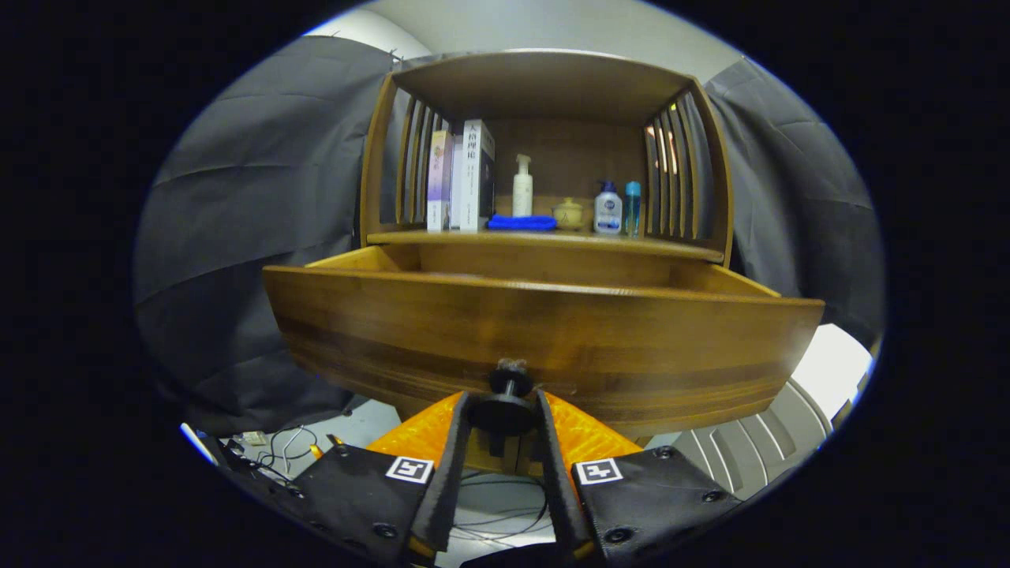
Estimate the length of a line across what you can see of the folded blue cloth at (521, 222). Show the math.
Actual size ≈ 13.4 cm
Edge pixels: (488, 222), (556, 223)
Apparent size = sqrt((556 - 488)^2 + (223 - 222)^2) = 68 px
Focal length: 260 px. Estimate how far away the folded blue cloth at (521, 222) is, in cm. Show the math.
Distance from the camera = focal length * actual size / apparent size = 260 * 13.4 / 68 = 51.2 cm
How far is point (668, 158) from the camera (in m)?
0.396
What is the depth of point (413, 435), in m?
0.089
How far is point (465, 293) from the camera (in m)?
0.144
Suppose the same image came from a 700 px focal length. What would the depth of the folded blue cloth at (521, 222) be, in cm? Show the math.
Distance from the camera = focal length * actual size / apparent size = 700 * 13.4 / 68 = 137.9 cm
